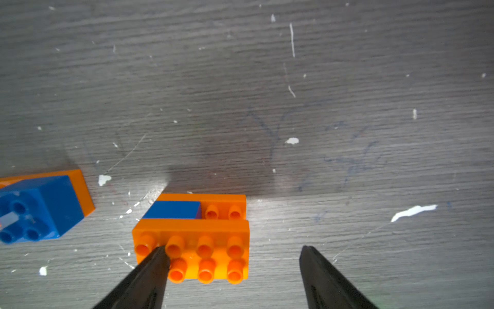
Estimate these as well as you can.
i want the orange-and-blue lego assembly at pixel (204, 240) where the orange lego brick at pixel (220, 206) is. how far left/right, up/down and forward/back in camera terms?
0.2 in to the right; 0.3 in up; 1.0 in forward
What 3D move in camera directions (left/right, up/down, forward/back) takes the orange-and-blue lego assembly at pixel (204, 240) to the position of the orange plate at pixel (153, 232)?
1.0 in to the left; 0.1 in up; 0.1 in forward
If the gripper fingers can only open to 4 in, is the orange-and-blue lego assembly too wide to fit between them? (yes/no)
no
